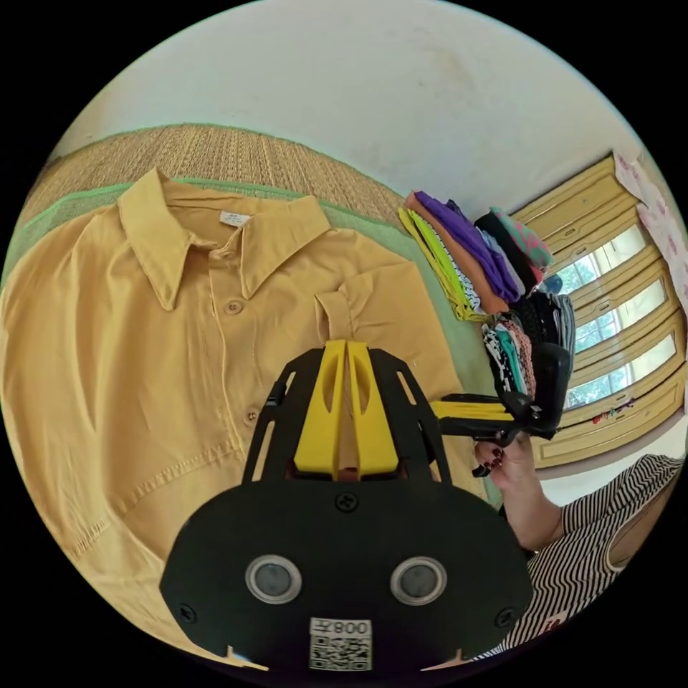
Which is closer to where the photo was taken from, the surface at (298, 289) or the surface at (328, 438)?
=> surface at (328, 438)
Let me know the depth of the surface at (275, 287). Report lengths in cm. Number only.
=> 19.8
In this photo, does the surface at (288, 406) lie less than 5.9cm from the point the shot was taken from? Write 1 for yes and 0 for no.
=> 0
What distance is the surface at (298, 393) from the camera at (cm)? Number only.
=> 8.7
